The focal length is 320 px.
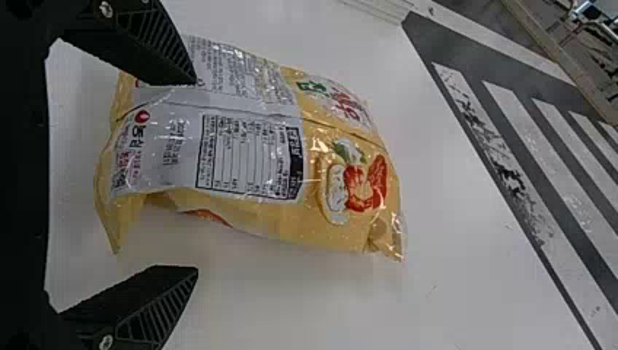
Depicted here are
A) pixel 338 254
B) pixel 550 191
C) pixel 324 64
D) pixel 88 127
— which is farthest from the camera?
pixel 550 191

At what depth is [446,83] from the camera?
102.26 inches

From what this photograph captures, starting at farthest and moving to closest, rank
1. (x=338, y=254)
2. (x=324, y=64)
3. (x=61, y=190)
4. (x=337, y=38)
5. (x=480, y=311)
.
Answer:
(x=337, y=38), (x=324, y=64), (x=480, y=311), (x=338, y=254), (x=61, y=190)

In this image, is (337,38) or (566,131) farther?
(566,131)

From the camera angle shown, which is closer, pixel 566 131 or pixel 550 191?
pixel 550 191

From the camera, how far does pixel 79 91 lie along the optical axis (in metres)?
0.23

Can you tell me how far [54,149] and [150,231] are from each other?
0.271ft

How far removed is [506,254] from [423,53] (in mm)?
2689

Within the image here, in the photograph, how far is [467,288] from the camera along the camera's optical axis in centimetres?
32.0

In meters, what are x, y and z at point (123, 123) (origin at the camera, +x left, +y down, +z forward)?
(0.114, -0.030, 0.187)

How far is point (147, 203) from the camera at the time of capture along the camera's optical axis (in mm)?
214

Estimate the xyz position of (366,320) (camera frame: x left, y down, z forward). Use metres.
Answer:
(-0.041, 0.115, 0.248)

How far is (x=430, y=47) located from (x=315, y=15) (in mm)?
2774

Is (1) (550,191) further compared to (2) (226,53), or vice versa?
(1) (550,191)

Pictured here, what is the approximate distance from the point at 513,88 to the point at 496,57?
1.956 ft

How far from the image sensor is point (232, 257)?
22.5 cm

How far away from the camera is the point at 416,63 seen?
1.873 ft

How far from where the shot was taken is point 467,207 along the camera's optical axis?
1.301ft

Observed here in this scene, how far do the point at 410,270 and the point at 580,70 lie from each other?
22.376ft

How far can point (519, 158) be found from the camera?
248.2 centimetres

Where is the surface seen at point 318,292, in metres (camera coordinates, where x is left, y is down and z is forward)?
(-0.003, 0.091, 0.242)

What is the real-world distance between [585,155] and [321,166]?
4260mm

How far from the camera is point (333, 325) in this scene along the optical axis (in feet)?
0.76
